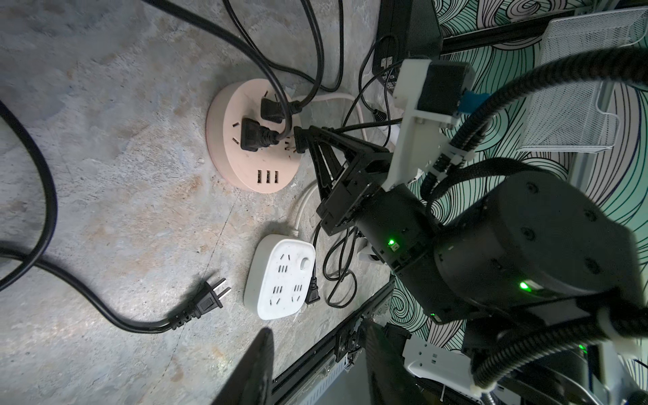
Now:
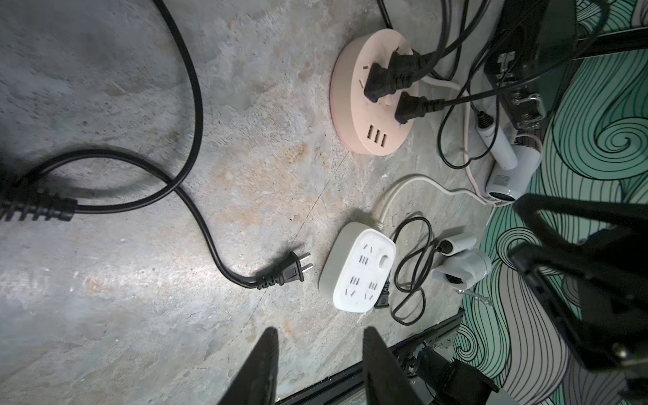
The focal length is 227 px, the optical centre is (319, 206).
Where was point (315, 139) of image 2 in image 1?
[208, 169]
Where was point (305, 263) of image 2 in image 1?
[221, 289]
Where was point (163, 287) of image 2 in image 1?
[47, 366]
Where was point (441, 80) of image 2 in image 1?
[333, 92]
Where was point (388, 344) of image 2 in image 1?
[329, 329]
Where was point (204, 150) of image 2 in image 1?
[68, 211]
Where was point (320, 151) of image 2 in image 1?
[217, 179]
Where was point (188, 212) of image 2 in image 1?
[60, 281]
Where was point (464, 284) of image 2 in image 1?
[384, 259]
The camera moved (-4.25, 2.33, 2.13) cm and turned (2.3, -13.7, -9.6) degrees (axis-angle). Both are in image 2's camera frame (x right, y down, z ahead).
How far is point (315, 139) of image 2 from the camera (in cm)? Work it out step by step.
In image 1: (208, 169)
Lens distortion: small
With the camera's turn undone = (208, 169) rotated by (-2.3, 13.7, 9.6) degrees = (276, 169)
Shift in x = 276 - 315 = -39 px
Pixels from centre = 276 - 319 = -43 px
Depth = (focal length * move right - pixels from centre * move ahead) / shift = (227 * (-4.25) - (-43) * 2.13) / (-39) = (-964.75 - (-91.59)) / (-39) = -873.16 / (-39) = 22.4 cm
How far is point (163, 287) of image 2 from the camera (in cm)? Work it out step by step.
In image 1: (47, 366)
Lens distortion: small, but non-square pixels can throw off triangulation
Depth by eye ≈ 17.0 cm
